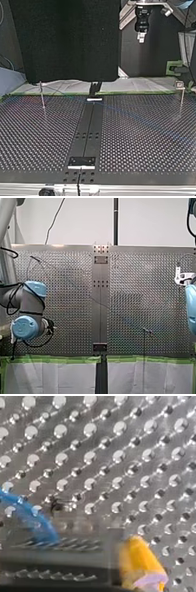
(1) What depth does the camera see the spot at pixel [160, 447] at? Round it.
Solution: 25 centimeters
(2) What depth does the camera see the spot at pixel [85, 487] at? Round it.
Solution: 26 centimeters
(3) What depth does the camera see the spot at pixel [138, 475] at? Round it.
Solution: 26 centimeters
(4) What depth does the camera see the spot at pixel [67, 413] at? Round it.
Solution: 24 centimeters
(5) What depth does the camera see the spot at pixel [110, 487] at? Round it.
Solution: 26 centimeters
(6) What depth does the camera see the spot at pixel [145, 514] at? Round it.
Solution: 27 centimeters
